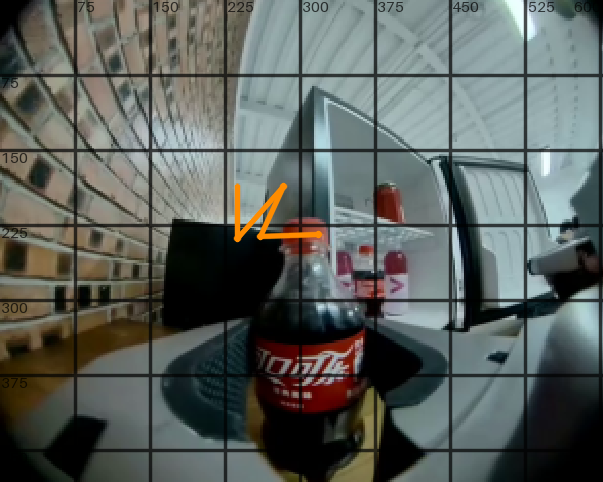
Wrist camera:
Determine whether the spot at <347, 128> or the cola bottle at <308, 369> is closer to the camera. Pretty sure it's the cola bottle at <308, 369>.
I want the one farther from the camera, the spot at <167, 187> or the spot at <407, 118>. The spot at <407, 118> is further.
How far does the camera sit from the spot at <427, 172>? 37 cm.
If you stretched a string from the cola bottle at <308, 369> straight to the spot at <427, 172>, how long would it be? roughly 54 cm
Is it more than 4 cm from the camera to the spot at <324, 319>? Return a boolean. true
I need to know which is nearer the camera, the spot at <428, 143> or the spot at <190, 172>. The spot at <190, 172> is the nearer one.
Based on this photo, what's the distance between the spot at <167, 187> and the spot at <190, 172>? The distance is about 26 cm.
